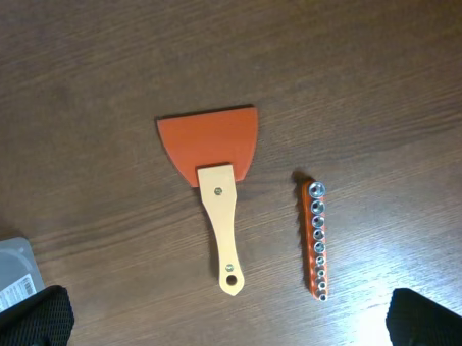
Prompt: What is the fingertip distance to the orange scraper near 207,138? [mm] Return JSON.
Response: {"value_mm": 242}

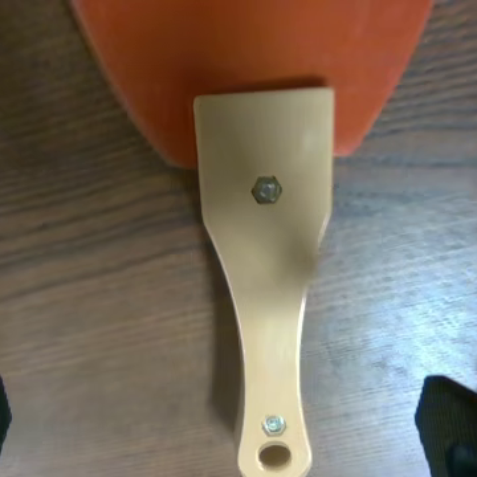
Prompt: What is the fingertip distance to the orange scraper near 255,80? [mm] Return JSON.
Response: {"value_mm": 76}

